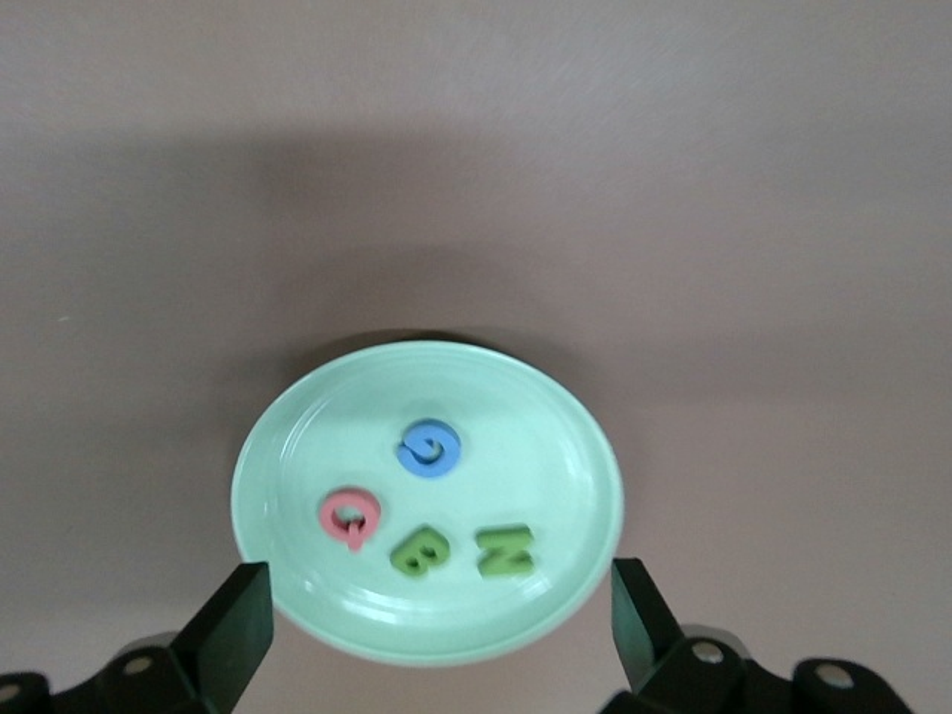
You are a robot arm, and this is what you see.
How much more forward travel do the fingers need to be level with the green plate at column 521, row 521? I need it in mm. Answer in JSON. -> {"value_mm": 155}
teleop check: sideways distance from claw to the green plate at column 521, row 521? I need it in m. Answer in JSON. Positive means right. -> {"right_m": 0.036}
